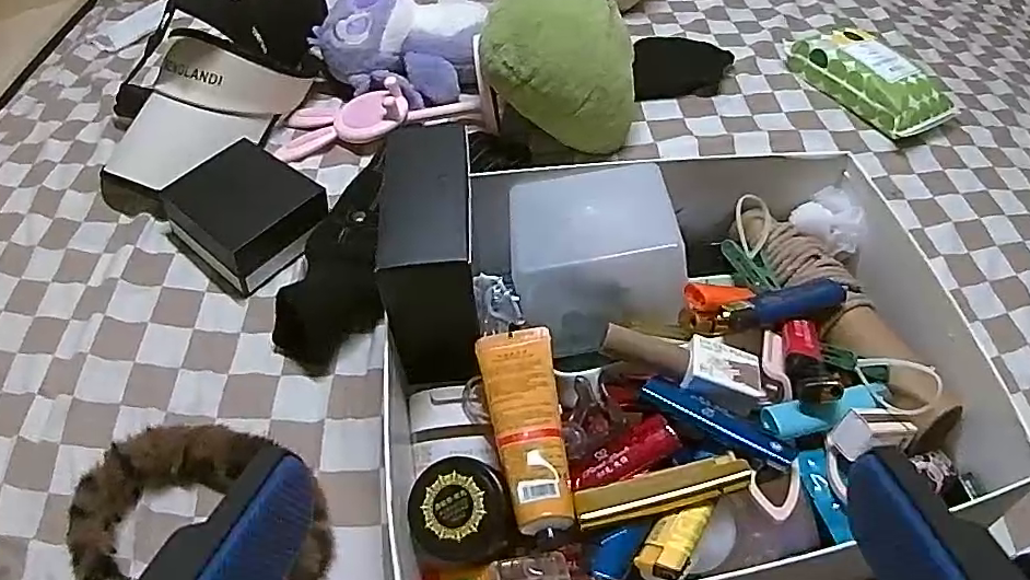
(1) i wonder if the orange tube is wider than 0.018 m
Solution: Yes
(2) Looking at this photo, is the translucent plastic case or the orange tube farther from where the picture was taken?
Solution: The translucent plastic case is farther.
(3) Depth-wise, the green plush hat or the black carton: which comes first?
Solution: Pretty sure it's the black carton.
(4) checking depth order, the white box at pixel (943, 304) or the black gift box at pixel (241, 217) nearer the camera?
Solution: I'd say the white box.
